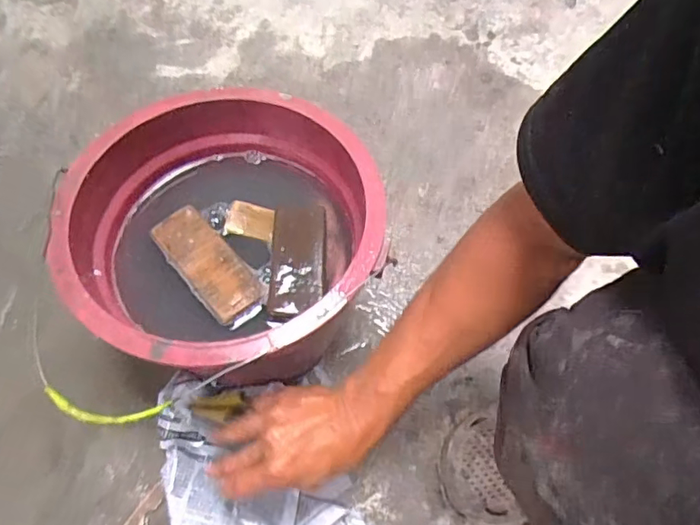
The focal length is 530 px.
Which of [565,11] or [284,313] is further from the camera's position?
[565,11]

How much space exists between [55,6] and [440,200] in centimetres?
78.1

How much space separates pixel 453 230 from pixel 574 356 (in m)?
0.486

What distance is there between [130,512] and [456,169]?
1.894 ft

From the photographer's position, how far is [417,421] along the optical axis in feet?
1.897

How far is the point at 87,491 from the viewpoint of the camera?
55.3 centimetres

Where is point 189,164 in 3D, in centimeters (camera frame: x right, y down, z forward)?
(-17.0, -10.4, 56.0)

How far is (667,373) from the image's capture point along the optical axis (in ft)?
0.617

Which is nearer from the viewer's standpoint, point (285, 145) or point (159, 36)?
point (285, 145)

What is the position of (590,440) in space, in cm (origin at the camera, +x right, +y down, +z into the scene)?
(9.0, 6.6, 19.7)

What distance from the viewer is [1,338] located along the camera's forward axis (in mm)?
627

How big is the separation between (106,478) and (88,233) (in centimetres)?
26.5

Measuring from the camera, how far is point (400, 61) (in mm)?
852

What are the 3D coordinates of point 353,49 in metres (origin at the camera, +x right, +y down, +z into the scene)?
(0.006, -0.351, 0.868)

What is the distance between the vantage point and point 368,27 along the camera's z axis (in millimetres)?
895

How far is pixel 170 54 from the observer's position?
0.881 m

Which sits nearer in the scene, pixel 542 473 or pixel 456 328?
pixel 542 473

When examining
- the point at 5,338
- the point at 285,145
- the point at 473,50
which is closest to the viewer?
the point at 285,145

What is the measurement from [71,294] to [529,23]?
0.841m

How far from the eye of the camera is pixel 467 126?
0.787m

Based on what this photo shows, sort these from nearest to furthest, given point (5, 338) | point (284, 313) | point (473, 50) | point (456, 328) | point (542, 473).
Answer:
point (542, 473) → point (456, 328) → point (284, 313) → point (5, 338) → point (473, 50)

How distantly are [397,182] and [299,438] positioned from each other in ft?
1.356

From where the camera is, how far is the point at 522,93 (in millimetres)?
815
